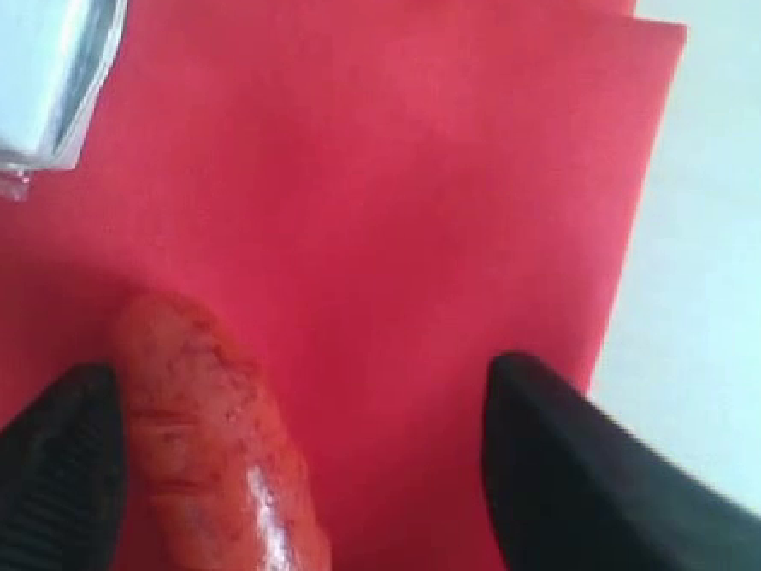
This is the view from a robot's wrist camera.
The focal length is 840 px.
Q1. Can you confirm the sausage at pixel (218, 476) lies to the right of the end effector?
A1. no

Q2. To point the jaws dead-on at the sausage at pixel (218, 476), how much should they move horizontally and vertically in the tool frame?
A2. left: 14 mm, down: 23 mm

